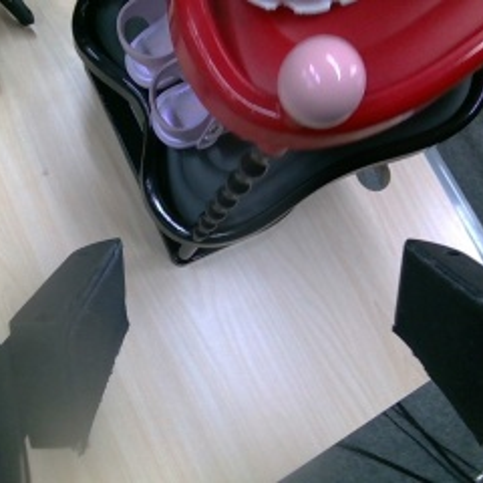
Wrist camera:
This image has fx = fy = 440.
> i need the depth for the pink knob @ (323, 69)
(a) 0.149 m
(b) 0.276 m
a
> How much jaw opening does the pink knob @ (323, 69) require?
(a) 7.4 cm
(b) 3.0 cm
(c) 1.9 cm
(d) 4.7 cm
b
